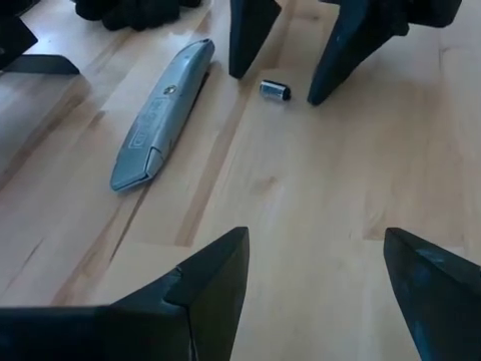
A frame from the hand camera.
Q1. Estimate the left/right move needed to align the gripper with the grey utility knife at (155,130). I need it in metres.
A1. Left by 0.096m.

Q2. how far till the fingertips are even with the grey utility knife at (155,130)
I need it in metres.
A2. Around 0.112m.

